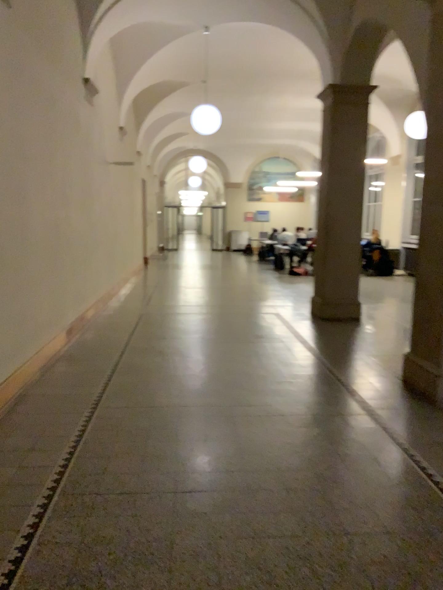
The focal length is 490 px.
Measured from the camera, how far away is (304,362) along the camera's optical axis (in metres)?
4.88

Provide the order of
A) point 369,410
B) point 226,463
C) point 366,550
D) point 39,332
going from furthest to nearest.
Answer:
point 39,332 → point 369,410 → point 226,463 → point 366,550

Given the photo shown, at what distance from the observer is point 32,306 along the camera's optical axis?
4500 mm

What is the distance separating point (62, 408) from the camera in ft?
12.1

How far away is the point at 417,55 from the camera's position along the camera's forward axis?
439 centimetres

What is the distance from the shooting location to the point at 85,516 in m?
2.37

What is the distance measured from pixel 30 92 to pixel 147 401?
9.49 ft

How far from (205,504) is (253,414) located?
46.5 inches

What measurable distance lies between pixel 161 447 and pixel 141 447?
0.13 meters

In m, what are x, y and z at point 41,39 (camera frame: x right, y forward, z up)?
(-1.69, 4.66, 2.35)

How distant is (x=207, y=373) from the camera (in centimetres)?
451

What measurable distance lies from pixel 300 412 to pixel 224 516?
4.59ft

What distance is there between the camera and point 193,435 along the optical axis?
3.25 metres

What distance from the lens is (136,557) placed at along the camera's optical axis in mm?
2090

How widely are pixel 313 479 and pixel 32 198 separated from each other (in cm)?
344

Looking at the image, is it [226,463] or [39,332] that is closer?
[226,463]

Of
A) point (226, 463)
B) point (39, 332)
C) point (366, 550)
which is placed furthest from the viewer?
point (39, 332)

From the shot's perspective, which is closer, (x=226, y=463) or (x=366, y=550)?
(x=366, y=550)

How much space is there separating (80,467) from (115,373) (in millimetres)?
1688

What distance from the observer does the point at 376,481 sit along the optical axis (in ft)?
8.85

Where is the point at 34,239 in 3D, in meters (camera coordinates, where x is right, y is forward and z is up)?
(-1.72, 4.58, 0.45)

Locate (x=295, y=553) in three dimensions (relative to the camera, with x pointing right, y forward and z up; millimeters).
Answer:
(320, 2119, -1135)
